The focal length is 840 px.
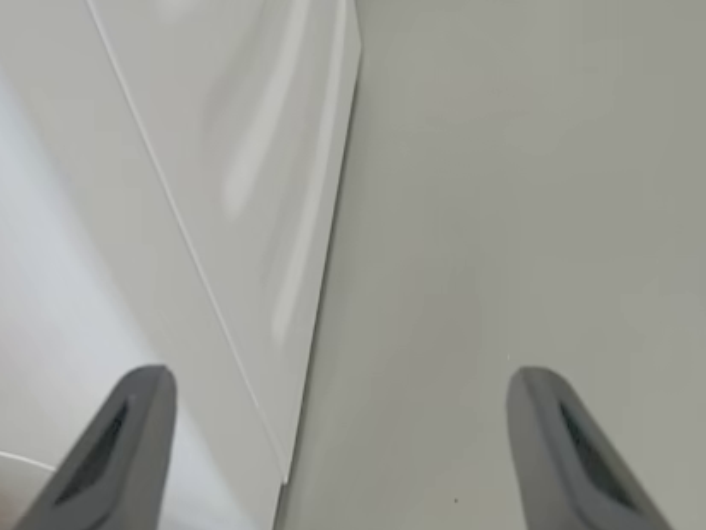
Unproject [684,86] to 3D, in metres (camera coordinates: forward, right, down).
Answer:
(0.592, 0.231, -0.124)

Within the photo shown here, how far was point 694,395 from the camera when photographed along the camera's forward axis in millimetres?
441

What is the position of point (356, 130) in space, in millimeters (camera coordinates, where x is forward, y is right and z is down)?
(615, 2, -98)

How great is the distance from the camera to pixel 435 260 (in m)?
0.525

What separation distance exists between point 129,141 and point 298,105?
0.213 meters

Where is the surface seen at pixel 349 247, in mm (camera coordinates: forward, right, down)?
(542, -2, -11)

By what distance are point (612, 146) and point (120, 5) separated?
0.405 meters

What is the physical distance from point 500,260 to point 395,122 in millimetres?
150

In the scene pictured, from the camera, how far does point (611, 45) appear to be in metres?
0.631

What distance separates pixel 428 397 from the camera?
0.464 meters

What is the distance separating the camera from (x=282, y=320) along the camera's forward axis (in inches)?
16.46

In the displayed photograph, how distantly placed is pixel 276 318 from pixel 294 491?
3.89 inches

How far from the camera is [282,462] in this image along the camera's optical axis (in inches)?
16.32

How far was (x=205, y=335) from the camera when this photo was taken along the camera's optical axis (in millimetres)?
315

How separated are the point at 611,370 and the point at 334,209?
20.9 centimetres

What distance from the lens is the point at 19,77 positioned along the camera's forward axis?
19.3 centimetres

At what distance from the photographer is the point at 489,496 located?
0.422 meters

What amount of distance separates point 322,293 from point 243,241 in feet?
0.551
